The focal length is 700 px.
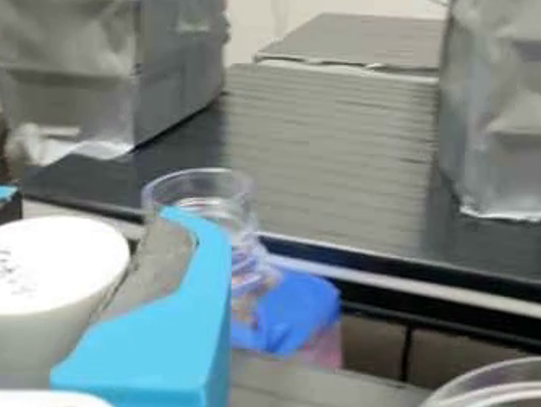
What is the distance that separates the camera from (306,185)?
313 mm

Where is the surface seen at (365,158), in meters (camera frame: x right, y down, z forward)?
(0.047, -0.022, 0.344)

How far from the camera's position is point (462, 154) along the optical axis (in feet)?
0.922

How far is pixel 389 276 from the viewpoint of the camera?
25.3cm

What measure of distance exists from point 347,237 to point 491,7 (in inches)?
3.91

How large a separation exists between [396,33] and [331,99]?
10.02 inches

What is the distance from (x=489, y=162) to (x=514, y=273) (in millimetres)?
52

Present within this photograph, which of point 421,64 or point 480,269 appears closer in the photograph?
point 480,269

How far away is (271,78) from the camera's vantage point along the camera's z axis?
48.0 centimetres

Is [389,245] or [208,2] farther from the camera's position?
[208,2]

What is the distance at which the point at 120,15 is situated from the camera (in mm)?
325

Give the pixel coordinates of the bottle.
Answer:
(287, 317)

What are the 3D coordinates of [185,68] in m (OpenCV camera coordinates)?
(-0.046, -0.073, 0.377)

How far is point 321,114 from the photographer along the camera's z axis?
410mm

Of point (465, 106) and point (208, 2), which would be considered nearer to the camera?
point (465, 106)

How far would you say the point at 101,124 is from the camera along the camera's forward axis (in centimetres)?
35.0

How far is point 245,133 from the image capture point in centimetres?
37.6

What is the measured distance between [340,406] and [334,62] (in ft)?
1.335

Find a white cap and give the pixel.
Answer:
(33,282)
